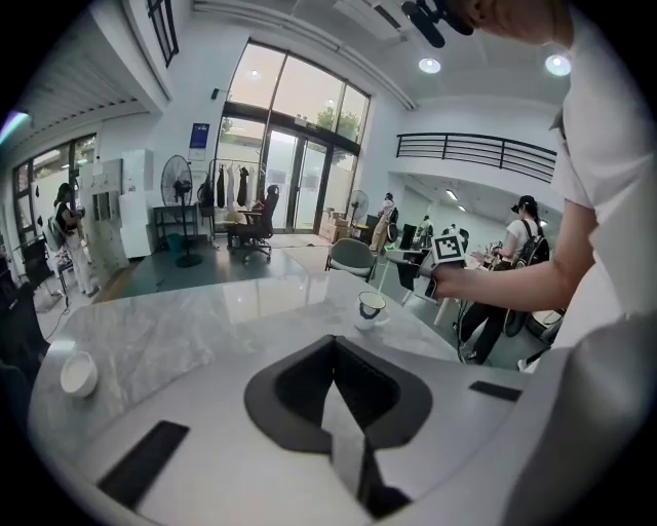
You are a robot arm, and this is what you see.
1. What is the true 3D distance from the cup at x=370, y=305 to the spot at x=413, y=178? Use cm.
They're about 608.8 centimetres apart.
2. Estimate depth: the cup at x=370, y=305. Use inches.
The camera is 15.3 inches from the cup at x=370, y=305.
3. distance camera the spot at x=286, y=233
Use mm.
Close to 3815 millimetres.
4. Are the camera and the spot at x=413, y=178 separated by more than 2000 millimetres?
yes
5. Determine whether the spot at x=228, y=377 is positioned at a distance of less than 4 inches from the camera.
no
